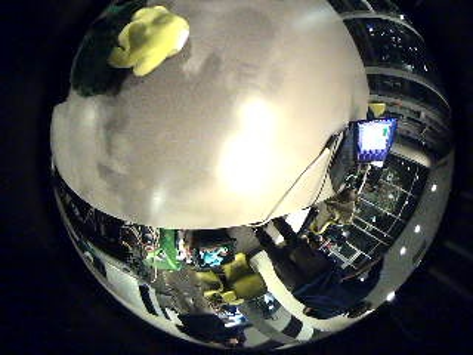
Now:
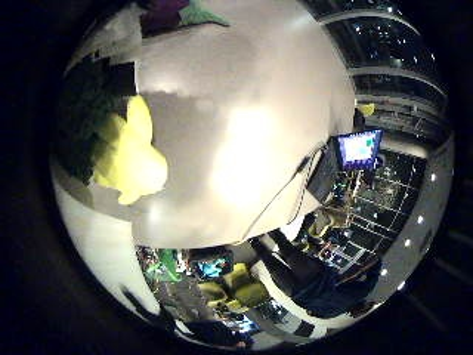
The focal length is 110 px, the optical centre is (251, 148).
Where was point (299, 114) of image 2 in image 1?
[329, 89]
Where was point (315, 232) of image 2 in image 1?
[315, 229]
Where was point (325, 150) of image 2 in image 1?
[347, 133]
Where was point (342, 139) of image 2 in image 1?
[361, 125]
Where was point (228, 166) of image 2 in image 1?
[270, 121]
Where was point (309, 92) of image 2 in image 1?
[336, 72]
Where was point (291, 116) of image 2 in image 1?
[324, 88]
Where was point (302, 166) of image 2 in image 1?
[329, 143]
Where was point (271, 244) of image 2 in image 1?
[274, 235]
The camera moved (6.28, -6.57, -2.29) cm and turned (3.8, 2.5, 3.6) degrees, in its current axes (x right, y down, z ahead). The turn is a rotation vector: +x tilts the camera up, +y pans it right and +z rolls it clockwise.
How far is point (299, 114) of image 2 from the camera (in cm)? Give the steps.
Match in image 1: (329, 89)
Lens distortion: too large to triangulate
Estimated depth ~ 28.3 cm
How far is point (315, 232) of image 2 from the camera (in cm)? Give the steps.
Match in image 1: (315, 229)
Lens distortion: too large to triangulate
Estimated depth ~ 216.7 cm
